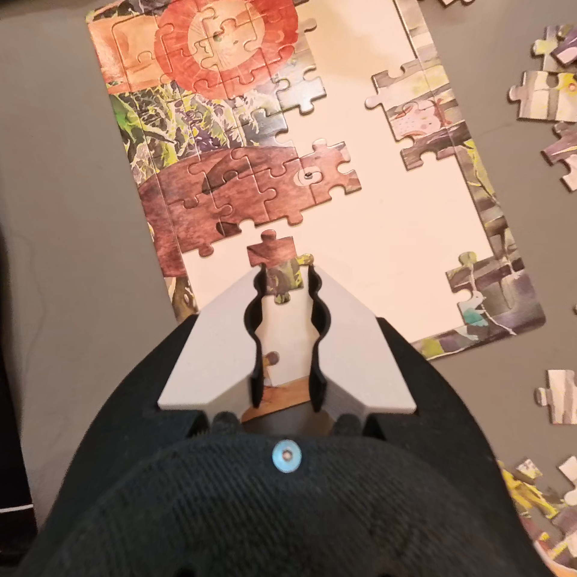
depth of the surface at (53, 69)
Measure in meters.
0.174 m
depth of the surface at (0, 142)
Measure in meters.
0.174 m
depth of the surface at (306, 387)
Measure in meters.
0.152 m
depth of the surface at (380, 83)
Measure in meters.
0.160 m
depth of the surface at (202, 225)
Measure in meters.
0.162 m
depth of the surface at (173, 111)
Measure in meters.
0.167 m
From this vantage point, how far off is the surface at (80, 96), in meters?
0.172 m
